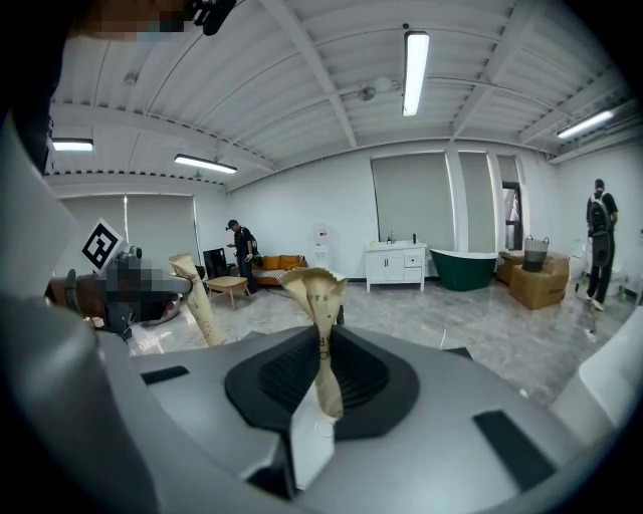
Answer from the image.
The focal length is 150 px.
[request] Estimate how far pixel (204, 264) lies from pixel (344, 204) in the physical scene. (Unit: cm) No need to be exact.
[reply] approximately 390 cm
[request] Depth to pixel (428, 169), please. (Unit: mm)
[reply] approximately 2345 mm
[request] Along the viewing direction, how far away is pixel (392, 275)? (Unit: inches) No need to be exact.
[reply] approximately 95 in
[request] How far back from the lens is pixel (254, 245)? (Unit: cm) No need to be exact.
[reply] approximately 314 cm
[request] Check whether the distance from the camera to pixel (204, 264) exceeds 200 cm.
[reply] yes
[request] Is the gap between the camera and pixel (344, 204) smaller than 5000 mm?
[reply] yes
